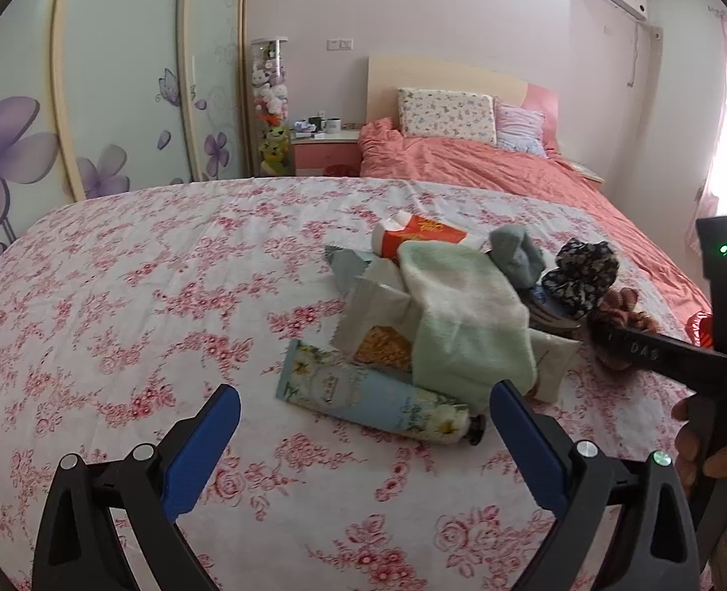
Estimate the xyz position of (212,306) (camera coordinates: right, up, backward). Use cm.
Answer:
(-12.0, -0.8, -22.6)

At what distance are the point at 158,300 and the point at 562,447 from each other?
0.942ft

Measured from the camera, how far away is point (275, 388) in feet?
0.581

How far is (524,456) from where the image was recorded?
7.7 cm

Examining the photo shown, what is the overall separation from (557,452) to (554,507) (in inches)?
0.61

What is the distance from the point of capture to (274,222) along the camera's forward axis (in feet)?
1.088

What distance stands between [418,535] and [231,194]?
0.439m

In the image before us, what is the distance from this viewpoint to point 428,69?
168.5 cm

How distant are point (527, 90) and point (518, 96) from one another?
0.382ft

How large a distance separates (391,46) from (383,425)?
2.334 meters

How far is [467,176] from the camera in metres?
1.289

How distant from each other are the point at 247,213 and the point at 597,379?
0.398 metres

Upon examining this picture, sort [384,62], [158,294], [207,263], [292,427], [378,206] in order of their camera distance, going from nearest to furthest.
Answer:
[292,427] < [158,294] < [207,263] < [378,206] < [384,62]

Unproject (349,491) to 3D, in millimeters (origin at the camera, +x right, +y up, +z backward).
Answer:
(-7, -98, -133)

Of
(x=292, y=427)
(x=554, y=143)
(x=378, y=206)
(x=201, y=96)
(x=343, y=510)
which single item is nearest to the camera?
(x=343, y=510)

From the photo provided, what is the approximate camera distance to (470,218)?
35.9 cm

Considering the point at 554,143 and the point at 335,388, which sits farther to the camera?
the point at 554,143

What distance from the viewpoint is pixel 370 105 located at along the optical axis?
1836 mm

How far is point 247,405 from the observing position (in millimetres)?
166

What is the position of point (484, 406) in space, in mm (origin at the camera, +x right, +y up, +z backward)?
(67, -61, -155)

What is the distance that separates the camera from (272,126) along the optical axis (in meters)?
1.846

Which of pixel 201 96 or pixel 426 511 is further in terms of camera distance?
pixel 201 96
